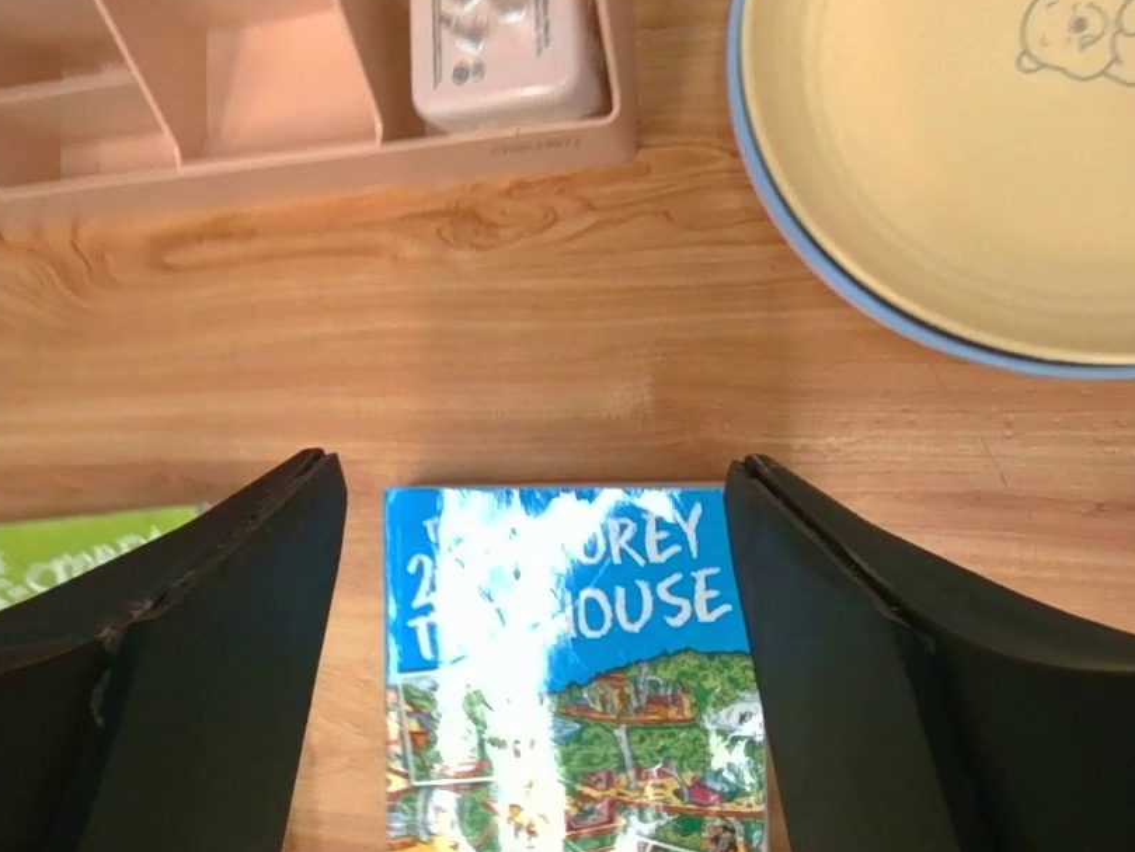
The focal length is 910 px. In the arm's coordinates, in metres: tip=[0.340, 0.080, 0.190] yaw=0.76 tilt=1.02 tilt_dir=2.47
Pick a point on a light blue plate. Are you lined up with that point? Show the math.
Light blue plate: at (1088, 372)
Going straight down, the gripper lands at: (649, 477)
Offset right in the picture: about 0.123 m
Offset up in the picture: about 0.026 m
Picture right, in the arm's axes = (cos(yaw), sin(yaw)) = (cos(0.76), sin(0.76)) = (0.725, 0.689)
Picture up, in the arm's axes = (-sin(yaw), cos(yaw)) = (-0.689, 0.725)
Move = offset right * picture right + offset up * picture up = 0.123 * (0.725, 0.689) + 0.026 * (-0.689, 0.725) = (0.071, 0.104) m
Goal = tip + move = (0.340, 0.080) + (0.071, 0.104) = (0.411, 0.184) m
Length of the move = sqrt(0.071^2 + 0.104^2) = 0.126 m
Lined up (within 0.02 m)? 0.126 >= 0.02, so no
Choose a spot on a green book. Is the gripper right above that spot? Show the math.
Green book: at (3, 562)
Going straight down, the gripper lands at: (649, 477)
Offset right in the picture: about -0.253 m
Offset up in the picture: about -0.031 m
Picture right, in the arm's axes = (cos(yaw), sin(yaw)) = (cos(0.76), sin(0.76)) = (0.725, 0.689)
Picture up, in the arm's axes = (-sin(yaw), cos(yaw)) = (-0.689, 0.725)
Move = offset right * picture right + offset up * picture up = -0.253 * (0.725, 0.689) + (-0.031) * (-0.689, 0.725) = (-0.162, -0.197) m
Goal = tip + move = (0.340, 0.080) + (-0.162, -0.197) = (0.178, -0.117) m
Length of the move = sqrt((-0.162)^2 + (-0.197)^2) = 0.255 m
Lined up (within 0.02 m)? 0.255 >= 0.02, so no
